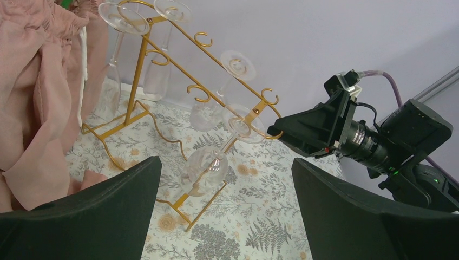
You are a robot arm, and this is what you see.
With the pink fabric garment at [40, 71] as the destination, does the rack at [153, 20] travel closer to the camera or farther from the camera?
Answer: closer
In this photo, which way must the rack at [153, 20] travel vertically to reach the pink fabric garment at [40, 71]: up or down?
Answer: down
Please say whether the pink fabric garment at [40, 71] appears left or right of the rack at [153, 20] in the photo.
Answer: left
